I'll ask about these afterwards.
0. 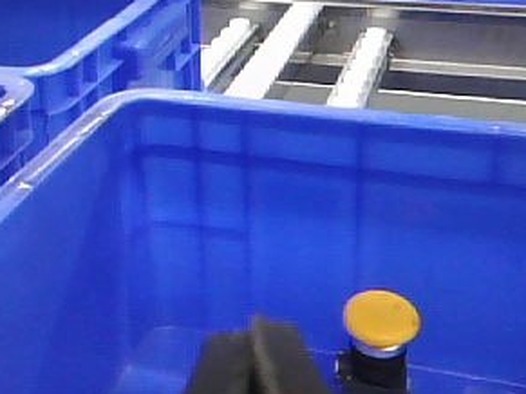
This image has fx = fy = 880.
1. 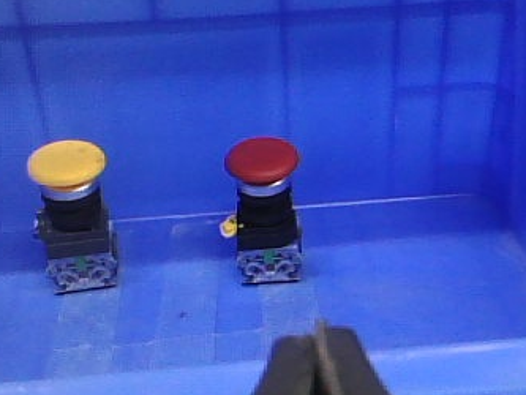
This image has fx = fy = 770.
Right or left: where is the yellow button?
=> Left
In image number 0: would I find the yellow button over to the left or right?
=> Right
